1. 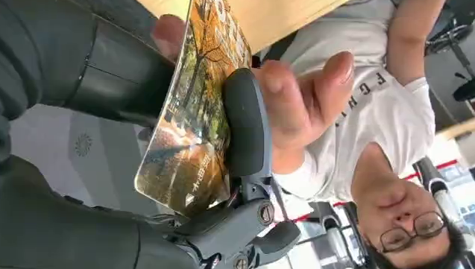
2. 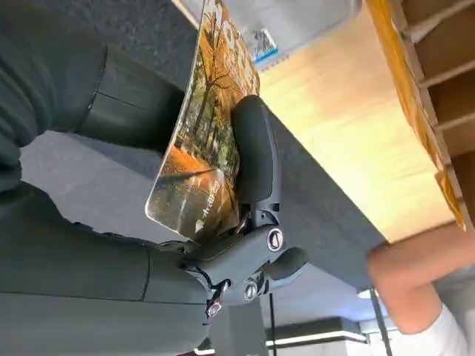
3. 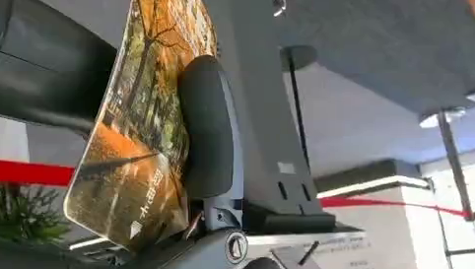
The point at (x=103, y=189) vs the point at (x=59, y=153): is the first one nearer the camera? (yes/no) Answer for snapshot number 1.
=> Yes
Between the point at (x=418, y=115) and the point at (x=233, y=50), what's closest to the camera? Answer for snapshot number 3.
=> The point at (x=233, y=50)
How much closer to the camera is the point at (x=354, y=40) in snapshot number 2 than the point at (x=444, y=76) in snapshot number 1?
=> 2.14 m
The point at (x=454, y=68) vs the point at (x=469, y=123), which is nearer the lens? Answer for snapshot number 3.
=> The point at (x=454, y=68)
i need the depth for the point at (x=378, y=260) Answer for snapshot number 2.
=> 0.53 m
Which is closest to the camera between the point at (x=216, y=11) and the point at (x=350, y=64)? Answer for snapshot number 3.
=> The point at (x=216, y=11)
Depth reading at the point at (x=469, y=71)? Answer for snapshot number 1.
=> 2.31 m
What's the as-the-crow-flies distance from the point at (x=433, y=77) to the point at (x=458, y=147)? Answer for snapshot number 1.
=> 0.54 m
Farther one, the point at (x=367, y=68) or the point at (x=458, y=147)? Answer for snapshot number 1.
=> The point at (x=458, y=147)
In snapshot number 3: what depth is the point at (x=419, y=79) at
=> 2.99 m
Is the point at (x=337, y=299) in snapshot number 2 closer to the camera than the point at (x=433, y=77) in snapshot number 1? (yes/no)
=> No
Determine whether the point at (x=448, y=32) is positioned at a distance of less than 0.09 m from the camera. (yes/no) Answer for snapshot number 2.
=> No
